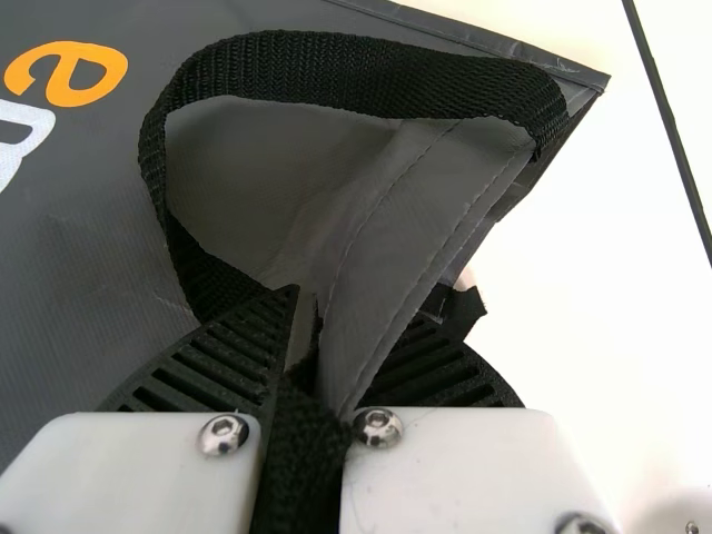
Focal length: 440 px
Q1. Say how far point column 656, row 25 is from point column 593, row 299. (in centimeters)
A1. About 34.7cm, straight-line.

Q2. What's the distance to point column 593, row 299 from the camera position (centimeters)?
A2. Maybe 31.5cm.

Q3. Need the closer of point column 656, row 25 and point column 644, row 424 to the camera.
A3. Point column 644, row 424 is in front.

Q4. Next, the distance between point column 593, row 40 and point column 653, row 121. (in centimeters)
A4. About 10.4cm, straight-line.

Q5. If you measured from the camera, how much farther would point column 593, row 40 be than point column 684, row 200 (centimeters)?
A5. It's 6.3cm farther away.

